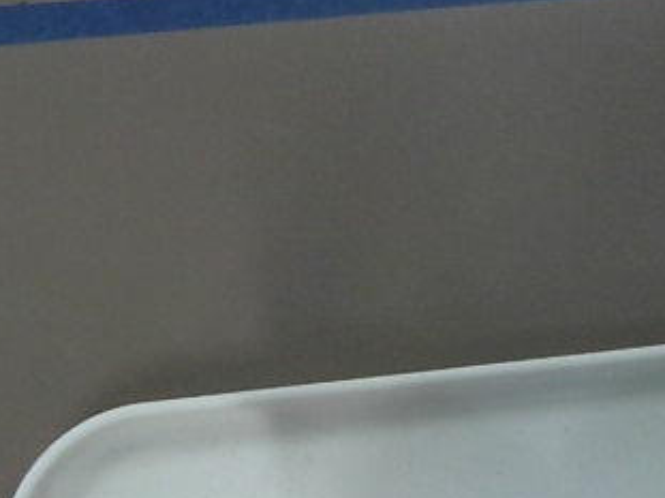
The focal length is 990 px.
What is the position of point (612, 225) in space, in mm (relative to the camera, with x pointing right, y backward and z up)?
(73, -269, 6)

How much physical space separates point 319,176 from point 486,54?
0.06 meters

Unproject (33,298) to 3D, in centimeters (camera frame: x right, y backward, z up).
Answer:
(-7.1, -23.0, -1.2)

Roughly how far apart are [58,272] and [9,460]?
4.6cm

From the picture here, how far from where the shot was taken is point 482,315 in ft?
0.84

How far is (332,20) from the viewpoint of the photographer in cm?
25.8

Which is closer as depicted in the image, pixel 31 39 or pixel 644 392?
pixel 31 39

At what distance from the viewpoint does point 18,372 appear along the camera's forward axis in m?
0.23

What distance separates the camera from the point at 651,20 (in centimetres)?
28.0

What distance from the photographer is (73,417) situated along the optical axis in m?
0.23

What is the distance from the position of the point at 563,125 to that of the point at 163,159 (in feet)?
0.35

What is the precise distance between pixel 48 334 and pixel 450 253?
102 mm

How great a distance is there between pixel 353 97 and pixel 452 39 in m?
0.03

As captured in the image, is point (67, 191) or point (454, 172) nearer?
point (67, 191)

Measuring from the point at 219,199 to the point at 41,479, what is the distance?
0.08 meters

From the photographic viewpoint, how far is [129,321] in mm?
235

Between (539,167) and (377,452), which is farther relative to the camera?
(539,167)

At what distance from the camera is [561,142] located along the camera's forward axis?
10.57 inches

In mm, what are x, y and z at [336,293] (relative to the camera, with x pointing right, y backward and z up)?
(1, -248, -11)

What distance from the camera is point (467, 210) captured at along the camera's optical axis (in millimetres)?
260

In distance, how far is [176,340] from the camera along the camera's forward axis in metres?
0.24
